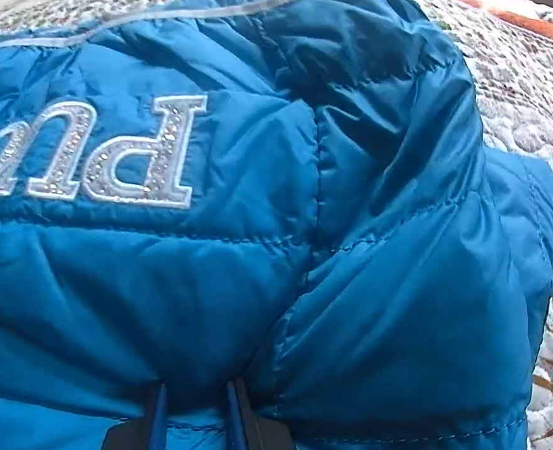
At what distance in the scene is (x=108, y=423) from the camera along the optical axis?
0.329 feet

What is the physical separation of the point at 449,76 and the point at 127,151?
0.411 feet

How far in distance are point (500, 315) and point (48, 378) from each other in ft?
0.453

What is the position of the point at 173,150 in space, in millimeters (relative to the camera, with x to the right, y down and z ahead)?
(-34, -26, 126)

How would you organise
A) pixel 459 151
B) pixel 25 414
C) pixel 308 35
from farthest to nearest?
1. pixel 308 35
2. pixel 459 151
3. pixel 25 414

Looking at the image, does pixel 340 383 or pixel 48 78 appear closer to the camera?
pixel 340 383

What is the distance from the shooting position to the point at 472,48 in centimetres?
24.3

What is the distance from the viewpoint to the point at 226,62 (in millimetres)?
160

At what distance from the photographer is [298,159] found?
12.9cm

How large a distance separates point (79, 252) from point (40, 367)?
40 mm

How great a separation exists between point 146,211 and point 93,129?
45 millimetres

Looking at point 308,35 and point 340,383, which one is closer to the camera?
point 340,383

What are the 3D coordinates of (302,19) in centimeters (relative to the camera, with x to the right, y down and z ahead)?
(1.6, -9.7, 16.5)

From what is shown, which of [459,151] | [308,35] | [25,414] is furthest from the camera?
[308,35]

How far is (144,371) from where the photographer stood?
0.351 feet

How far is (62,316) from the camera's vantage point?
10.4cm

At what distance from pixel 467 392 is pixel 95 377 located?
4.34 inches

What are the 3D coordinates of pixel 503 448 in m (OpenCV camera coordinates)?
(0.066, 0.054, 0.079)

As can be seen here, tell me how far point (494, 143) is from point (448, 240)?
136 mm

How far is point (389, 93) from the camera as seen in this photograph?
139 mm

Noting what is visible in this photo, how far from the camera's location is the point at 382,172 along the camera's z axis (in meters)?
0.129

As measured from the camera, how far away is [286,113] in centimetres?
13.9
